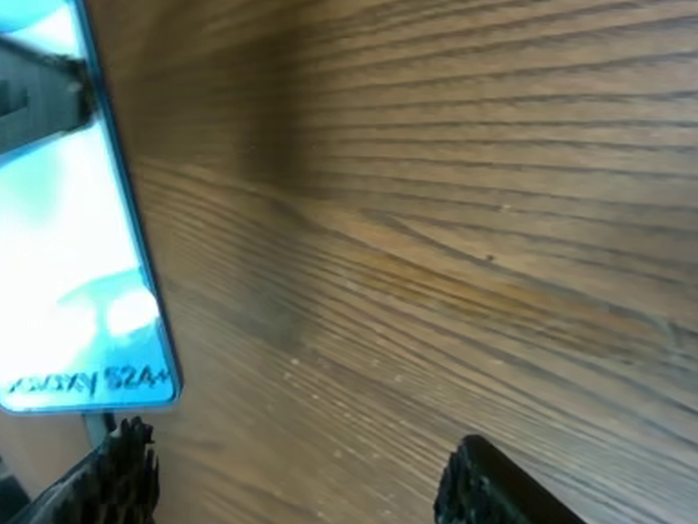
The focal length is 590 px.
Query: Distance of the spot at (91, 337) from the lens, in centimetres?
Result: 20.3
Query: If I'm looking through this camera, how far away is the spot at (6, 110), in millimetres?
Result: 163
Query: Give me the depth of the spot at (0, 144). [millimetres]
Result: 164
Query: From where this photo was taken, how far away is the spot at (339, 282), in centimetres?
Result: 26.5
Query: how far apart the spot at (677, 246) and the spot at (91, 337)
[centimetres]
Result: 18.9
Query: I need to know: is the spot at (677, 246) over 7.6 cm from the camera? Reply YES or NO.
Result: YES.
